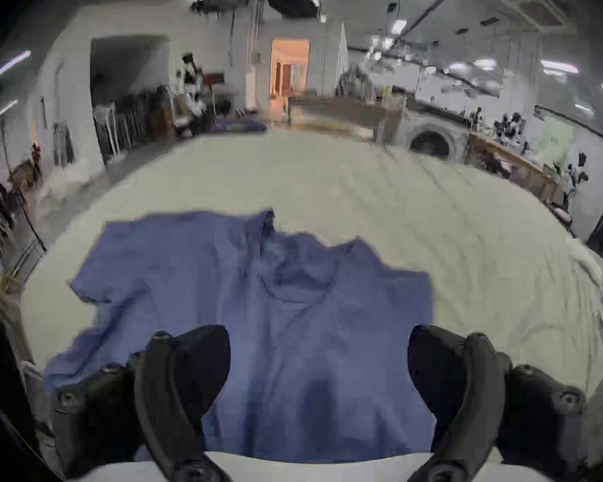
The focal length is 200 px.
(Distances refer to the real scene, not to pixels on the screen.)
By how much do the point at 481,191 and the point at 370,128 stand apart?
1.331 metres

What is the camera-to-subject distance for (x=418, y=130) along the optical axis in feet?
3.800

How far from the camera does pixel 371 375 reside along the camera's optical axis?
165 millimetres

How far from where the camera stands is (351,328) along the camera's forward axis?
0.201 meters

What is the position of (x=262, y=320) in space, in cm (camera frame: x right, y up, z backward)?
(-4.2, -8.3, -20.1)

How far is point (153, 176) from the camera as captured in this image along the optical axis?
402mm

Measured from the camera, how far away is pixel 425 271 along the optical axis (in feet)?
0.863

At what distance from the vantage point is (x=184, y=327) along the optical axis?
0.186 meters

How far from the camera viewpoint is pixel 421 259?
0.282 metres

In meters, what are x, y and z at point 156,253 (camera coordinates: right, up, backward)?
(-0.211, -0.019, -0.248)

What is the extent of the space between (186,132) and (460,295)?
12.769ft

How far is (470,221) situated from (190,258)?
58.7 centimetres

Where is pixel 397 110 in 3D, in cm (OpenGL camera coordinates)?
(68.5, 95.0, -115.8)

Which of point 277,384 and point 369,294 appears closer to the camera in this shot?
point 277,384

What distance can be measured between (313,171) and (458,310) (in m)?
0.408

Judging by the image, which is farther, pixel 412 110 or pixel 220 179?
pixel 412 110

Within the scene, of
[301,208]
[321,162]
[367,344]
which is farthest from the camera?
[321,162]

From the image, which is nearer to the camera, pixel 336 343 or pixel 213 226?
pixel 336 343

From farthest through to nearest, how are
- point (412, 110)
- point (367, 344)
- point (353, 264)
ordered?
1. point (412, 110)
2. point (353, 264)
3. point (367, 344)

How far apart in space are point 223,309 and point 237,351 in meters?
0.050

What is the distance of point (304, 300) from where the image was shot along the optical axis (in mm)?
223

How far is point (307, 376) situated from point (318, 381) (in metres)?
0.011

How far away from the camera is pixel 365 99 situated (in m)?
1.183
